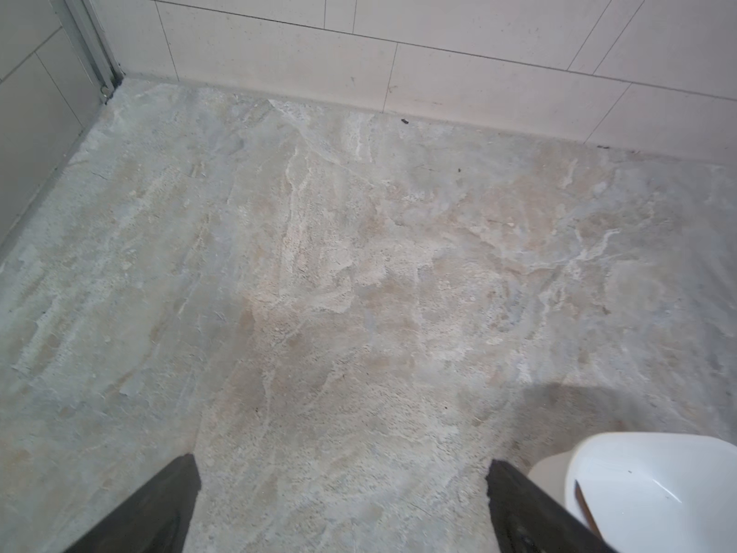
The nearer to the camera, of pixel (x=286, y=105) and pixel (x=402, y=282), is pixel (x=402, y=282).
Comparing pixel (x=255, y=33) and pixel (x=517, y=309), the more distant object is pixel (x=255, y=33).
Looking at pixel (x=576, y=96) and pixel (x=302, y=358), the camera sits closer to pixel (x=302, y=358).
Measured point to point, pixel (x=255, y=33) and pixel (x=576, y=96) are 444 mm apart.
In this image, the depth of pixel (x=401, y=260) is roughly 325 mm.
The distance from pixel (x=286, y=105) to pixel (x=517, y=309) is 380 mm.
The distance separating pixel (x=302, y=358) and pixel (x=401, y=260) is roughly 138 mm.
